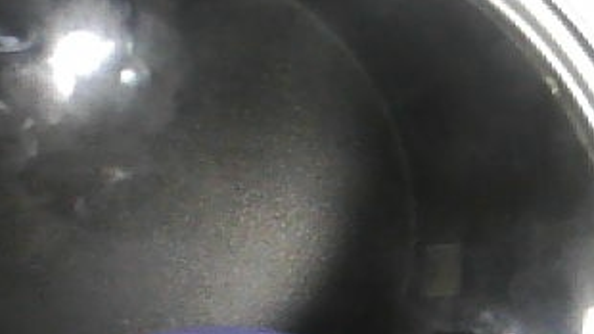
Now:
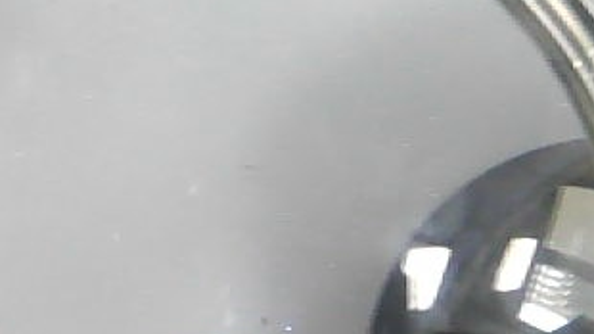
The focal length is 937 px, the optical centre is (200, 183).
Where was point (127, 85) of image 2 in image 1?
out of view
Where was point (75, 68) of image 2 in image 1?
out of view
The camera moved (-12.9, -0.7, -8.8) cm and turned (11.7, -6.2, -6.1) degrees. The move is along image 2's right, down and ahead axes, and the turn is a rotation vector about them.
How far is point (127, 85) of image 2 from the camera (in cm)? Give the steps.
Same point in image 1: out of view, so can't triangulate
Estimated depth ≈ 31.2 cm
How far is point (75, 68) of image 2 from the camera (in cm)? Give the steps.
Same point in image 1: out of view, so can't triangulate
Estimated depth ≈ 31.2 cm
